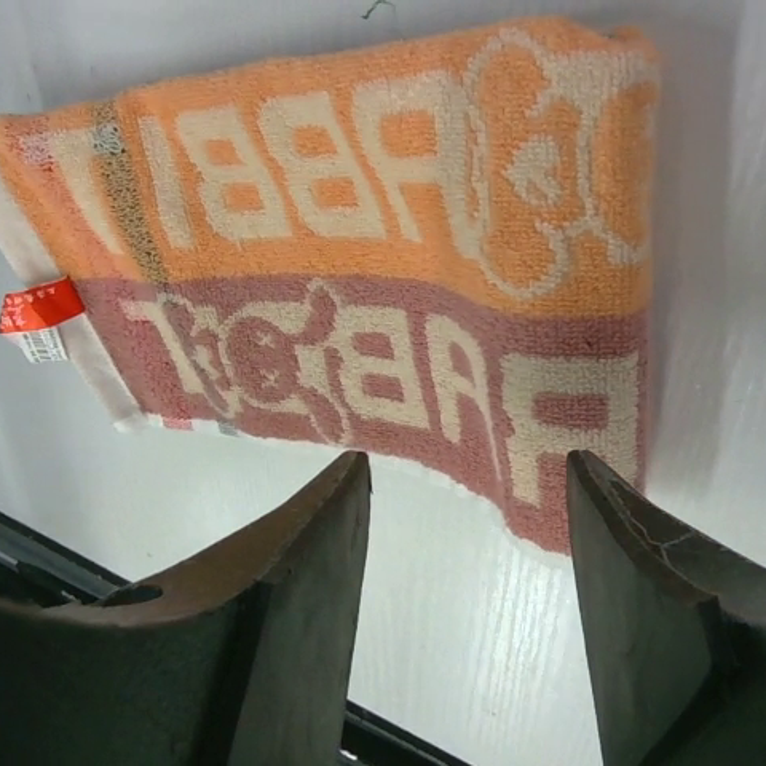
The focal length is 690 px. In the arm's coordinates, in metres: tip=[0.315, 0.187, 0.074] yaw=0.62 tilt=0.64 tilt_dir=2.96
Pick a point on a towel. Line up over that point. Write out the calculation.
Towel: at (343, 227)
Going straight down, the gripper lands at: (517, 411)
Gap right in the picture ≈ -0.065 m
Gap up in the picture ≈ 0.035 m
Picture right, in the arm's axes = (cos(yaw), sin(yaw)) = (cos(0.62), sin(0.62)) = (0.814, 0.581)
Picture up, in the arm's axes = (-sin(yaw), cos(yaw)) = (-0.581, 0.814)
Move = gap right * picture right + gap up * picture up = -0.065 * (0.814, 0.581) + 0.035 * (-0.581, 0.814) = (-0.073, -0.009) m
Target = tip + move = (0.315, 0.187) + (-0.073, -0.009) = (0.242, 0.178) m
Length of the move = sqrt((-0.073)^2 + (-0.009)^2) = 0.074 m
Lined up already (within 0.02 m)? 0.074 >= 0.02, so no
